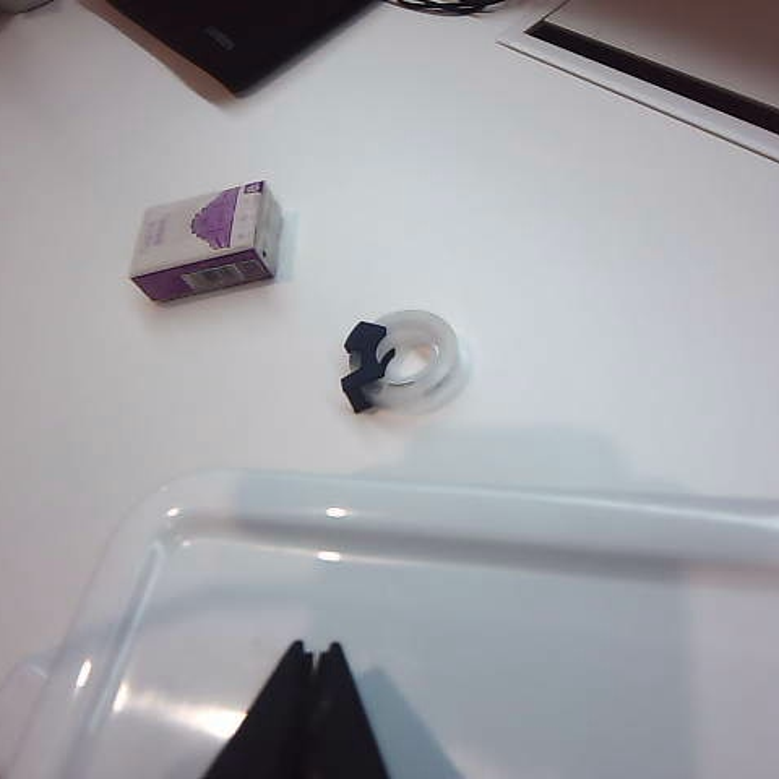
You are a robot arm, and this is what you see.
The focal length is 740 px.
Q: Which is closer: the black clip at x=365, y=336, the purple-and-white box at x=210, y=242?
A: the black clip
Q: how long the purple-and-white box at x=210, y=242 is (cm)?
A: approximately 8.2 cm
